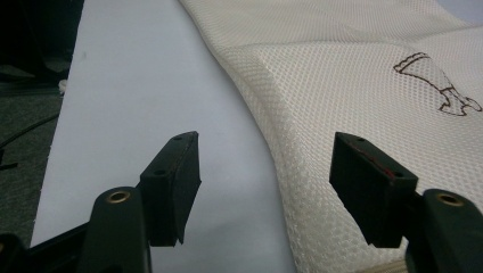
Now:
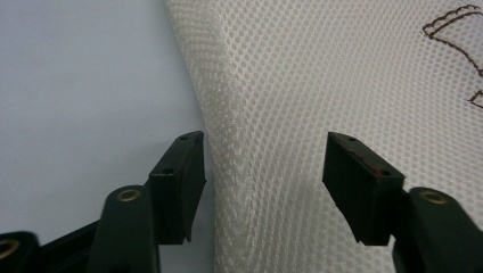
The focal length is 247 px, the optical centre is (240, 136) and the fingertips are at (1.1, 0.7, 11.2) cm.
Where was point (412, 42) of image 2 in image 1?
[389, 76]
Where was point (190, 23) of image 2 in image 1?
[241, 61]
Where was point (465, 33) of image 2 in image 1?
[422, 68]
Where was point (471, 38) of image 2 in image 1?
[427, 71]
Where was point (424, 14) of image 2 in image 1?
[392, 59]
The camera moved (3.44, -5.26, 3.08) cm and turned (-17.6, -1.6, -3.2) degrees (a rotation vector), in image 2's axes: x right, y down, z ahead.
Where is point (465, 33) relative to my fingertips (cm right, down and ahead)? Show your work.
Match in image 1: (422, 68)
Lens distortion: small
Corrected for the turn = (422, 68) rotated by (17.6, 1.6, 3.2) degrees = (467, -14)
Parallax in y = -14 - 33 = -47 px
Pixels from centre = -14 - 136 = -150 px
Depth = (focal length · move down - pixels from centre · move ahead) / parallax = (247 · (-5.26) - (-150) · 3.08) / (-47) = (-1299.22 - (-462)) / (-47) = -837.22 / (-47) = 17.8 cm
Right of the camera = (x - centre x) · depth / focal length = (465 - 240) · 17.8 / 247 = 16.2 cm
Down from the camera = (y - centre y) · depth / focal length = (33 - 136) · 17.8 / 247 = -7.4 cm
From the fingertips = (right, down, depth) - fingertips = (16.2, -7.4, 17.8) - (1.1, 0.7, 11.2) = (15.1, -8.1, 6.6) cm
Between the fingers? no
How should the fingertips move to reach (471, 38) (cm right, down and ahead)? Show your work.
Match in image 1: (427, 71)
Lens distortion: small
Corrected for the turn = (427, 71) rotated by (17.6, 1.6, 3.2) degrees = (472, -10)
Parallax in y = -10 - 38 = -48 px
Pixels from centre = -10 - 136 = -146 px
Depth = (focal length · move down - pixels from centre · move ahead) / parallax = (247 · (-5.26) - (-146) · 3.08) / (-48) = (-1299.22 - (-449.68)) / (-48) = -849.54 / (-48) = 17.7 cm
Right of the camera = (x - centre x) · depth / focal length = (471 - 240) · 17.7 / 247 = 16.6 cm
Down from the camera = (y - centre y) · depth / focal length = (38 - 136) · 17.7 / 247 = -7.0 cm
From the fingertips = (right, down, depth) - fingertips = (16.6, -7.0, 17.7) - (1.1, 0.7, 11.2) = (15.5, -7.7, 6.5) cm
Between the fingers? no
